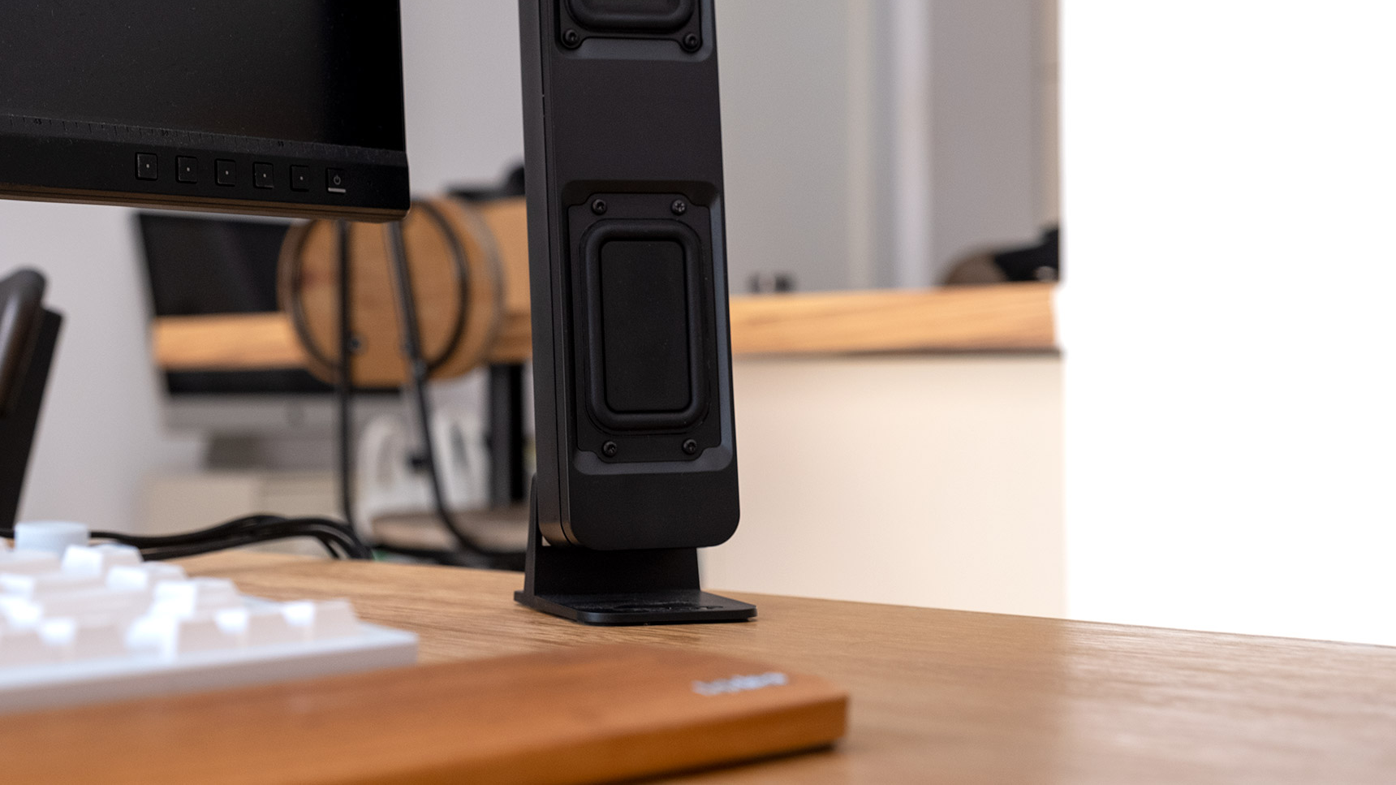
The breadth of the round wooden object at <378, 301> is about 0.24 m.
